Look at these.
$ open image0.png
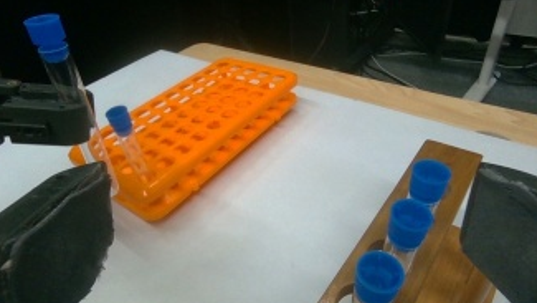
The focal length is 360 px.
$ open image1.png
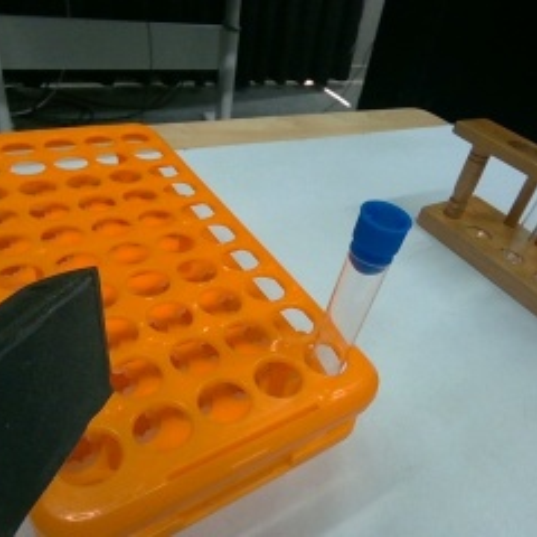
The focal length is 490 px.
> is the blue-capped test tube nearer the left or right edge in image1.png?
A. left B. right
B. right
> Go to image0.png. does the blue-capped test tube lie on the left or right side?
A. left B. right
A. left
